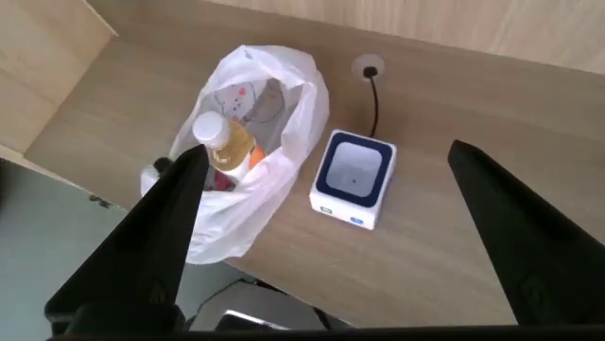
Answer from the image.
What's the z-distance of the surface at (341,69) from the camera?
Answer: 557 millimeters
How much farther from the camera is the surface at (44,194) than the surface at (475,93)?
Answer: 1032 millimeters
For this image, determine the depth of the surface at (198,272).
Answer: 1210 millimeters
